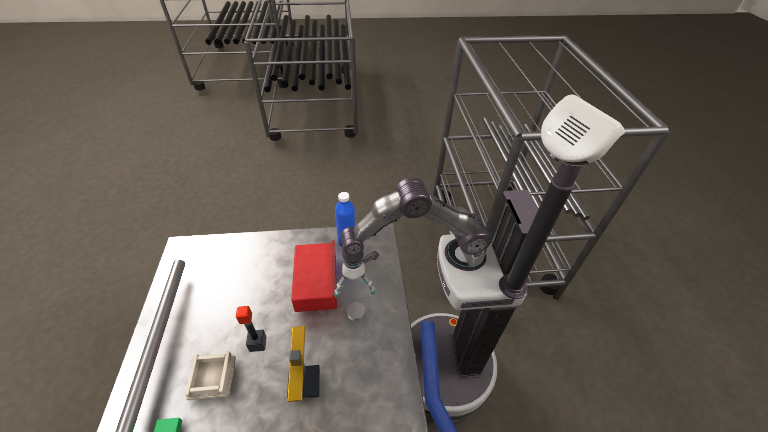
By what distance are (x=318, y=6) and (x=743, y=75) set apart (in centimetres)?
577.5

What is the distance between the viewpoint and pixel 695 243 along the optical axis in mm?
2843

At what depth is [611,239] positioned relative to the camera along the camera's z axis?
112.25 inches

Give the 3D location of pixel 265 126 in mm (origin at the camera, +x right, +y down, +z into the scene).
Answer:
(-1057, -798, 3391)

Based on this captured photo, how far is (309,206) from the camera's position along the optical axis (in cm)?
301.7

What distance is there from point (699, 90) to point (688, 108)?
0.56 m

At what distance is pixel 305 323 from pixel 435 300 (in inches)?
48.53

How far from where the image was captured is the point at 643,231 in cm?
291.5

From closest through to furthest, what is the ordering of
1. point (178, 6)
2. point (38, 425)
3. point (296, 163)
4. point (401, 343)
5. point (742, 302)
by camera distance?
point (401, 343) → point (38, 425) → point (742, 302) → point (296, 163) → point (178, 6)

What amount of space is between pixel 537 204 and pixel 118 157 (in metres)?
3.49

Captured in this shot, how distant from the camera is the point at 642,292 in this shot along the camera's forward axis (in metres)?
2.53

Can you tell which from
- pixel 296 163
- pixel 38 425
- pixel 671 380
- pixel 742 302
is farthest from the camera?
pixel 296 163

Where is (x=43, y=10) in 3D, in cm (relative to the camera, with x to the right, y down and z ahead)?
(-481.3, -290.5, 537.3)

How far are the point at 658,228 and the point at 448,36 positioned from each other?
387.0cm

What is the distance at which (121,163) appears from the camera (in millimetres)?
3329

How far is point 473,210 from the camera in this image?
83.75 inches

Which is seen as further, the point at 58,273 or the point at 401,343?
the point at 58,273

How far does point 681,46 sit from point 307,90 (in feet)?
17.45

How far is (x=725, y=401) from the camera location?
2.06 m

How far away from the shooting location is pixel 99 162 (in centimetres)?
333.1

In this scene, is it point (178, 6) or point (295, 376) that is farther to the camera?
point (178, 6)

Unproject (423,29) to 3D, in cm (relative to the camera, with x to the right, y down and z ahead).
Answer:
(58.5, -276.1, 562.7)

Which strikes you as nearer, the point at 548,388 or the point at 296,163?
the point at 548,388
